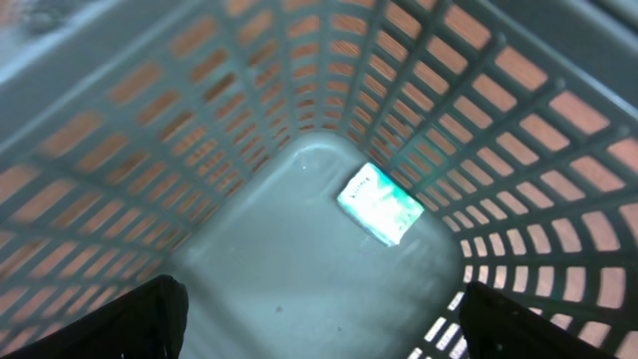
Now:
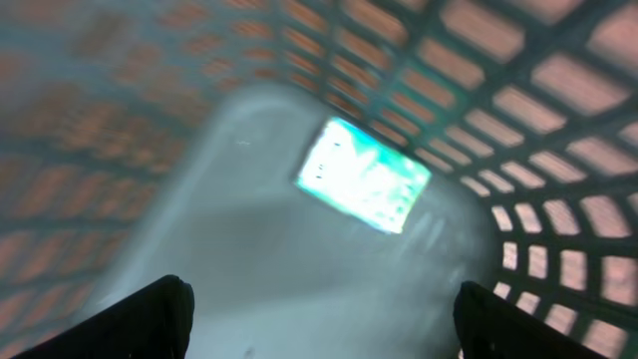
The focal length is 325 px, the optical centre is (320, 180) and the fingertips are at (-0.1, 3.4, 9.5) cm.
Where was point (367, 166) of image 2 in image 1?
[384, 196]
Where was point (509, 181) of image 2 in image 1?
[471, 221]
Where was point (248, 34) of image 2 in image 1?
[328, 104]
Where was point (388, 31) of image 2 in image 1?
[411, 118]
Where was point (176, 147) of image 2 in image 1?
[261, 163]
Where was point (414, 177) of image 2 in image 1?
[413, 209]
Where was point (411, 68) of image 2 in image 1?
[422, 140]
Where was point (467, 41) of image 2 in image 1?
[450, 132]
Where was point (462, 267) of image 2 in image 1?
[435, 281]
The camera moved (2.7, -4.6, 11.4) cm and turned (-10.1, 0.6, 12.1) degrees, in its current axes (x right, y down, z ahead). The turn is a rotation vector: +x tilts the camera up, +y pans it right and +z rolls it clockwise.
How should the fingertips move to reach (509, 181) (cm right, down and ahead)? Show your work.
Same point in image 1: (471, 221)
Lens distortion: small
Corrected for the turn = (471, 221) rotated by (10.1, -0.6, -12.1) degrees = (466, 132)
Shift in y = 132 - 181 = -49 px
Pixels from centre = 132 - 180 = -48 px
Depth = (focal length * move down - pixels from centre * move ahead) / shift = (325 * (-4.6) - (-48) * 11.4) / (-49) = (-1495 - (-547.2)) / (-49) = -947.8 / (-49) = 19.3 cm
Right of the camera = (x - centre x) * depth / focal length = (509 - 320) * 19.3 / 325 = 11.2 cm
Down from the camera = (y - centre y) * depth / focal length = (181 - 180) * 19.3 / 325 = 0.1 cm
From the fingertips = (right, down, depth) - fingertips = (11.2, 0.1, 19.3) - (-0.1, 3.4, 9.5) = (11.3, -3.3, 9.8) cm
Is that point where the fingertips would close? no
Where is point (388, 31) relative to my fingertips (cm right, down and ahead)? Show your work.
Same point in image 1: (411, 118)
Lens distortion: small
Corrected for the turn = (411, 118) rotated by (10.1, -0.6, -12.1) degrees = (390, 38)
Shift in y = 38 - 31 = 7 px, too small to triangulate
Depth by eye: about 13.7 cm
Right of the camera = (x - centre x) * depth / focal length = (388 - 320) * 13.7 / 325 = 2.9 cm
Down from the camera = (y - centre y) * depth / focal length = (31 - 180) * 13.7 / 325 = -6.3 cm
From the fingertips = (right, down, depth) - fingertips = (2.9, -6.3, 13.7) - (-0.1, 3.4, 9.5) = (3.0, -9.7, 4.2) cm
Is that point where the fingertips would close? no
